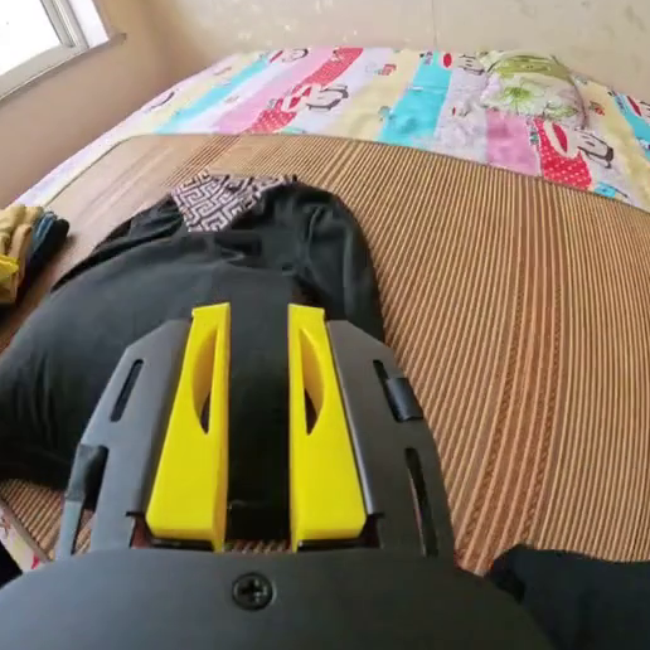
What's the camera's distance to the spot at 39,124 in cm? Answer in a sentence.
It's roughly 94.1 cm from the lens.
From where this photo was taken, how far away is the spot at 481,251 in cm? Tell me briefly.
43.2 cm, roughly.
Depth reading at the spot at 483,391 in cm? Tell me briefly.
Approximately 32.5 cm.
Which object has the greater depth, the spot at 510,423 or the spot at 353,105? Answer in a sentence.
I'd go with the spot at 353,105.
How far into the scene is the spot at 306,52, counting from the camera in cm? Tell me briefly.
Close to 109.8 cm.
Estimate depth: the spot at 72,119. Answer in cm. Tell me briefly.
About 105.4 cm.
